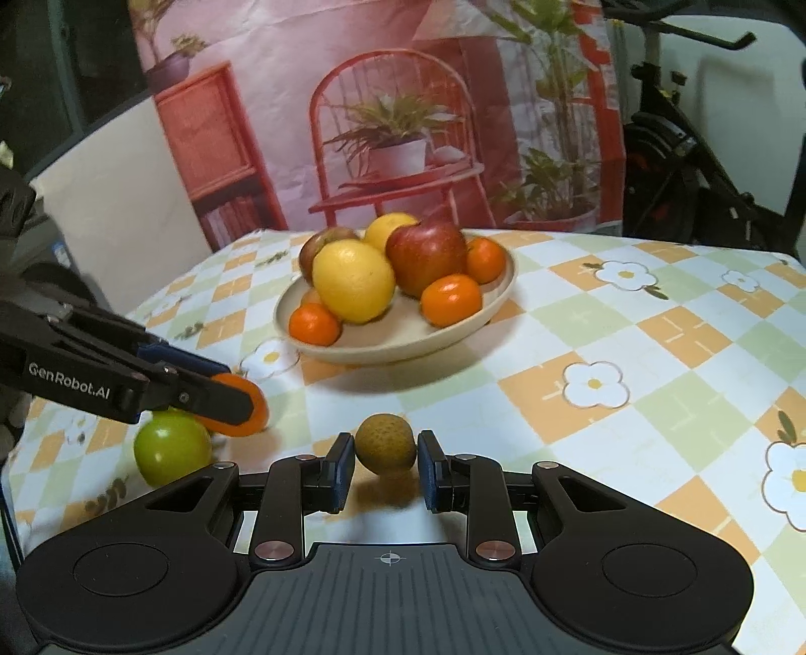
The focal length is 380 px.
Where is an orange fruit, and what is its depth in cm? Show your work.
Location: (452, 299)
Edges: (421, 312), (479, 286)
Span in the image = √((479 − 421)² + (312 − 286)²) = 64 px
Real span ≈ 4.3 cm
Distance from the camera = focal length × real span / span in the image = 380 × 4.3 / 64 = 25.5 cm
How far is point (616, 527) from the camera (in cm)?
5.5
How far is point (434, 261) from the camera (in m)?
0.252
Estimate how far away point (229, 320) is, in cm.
36.9
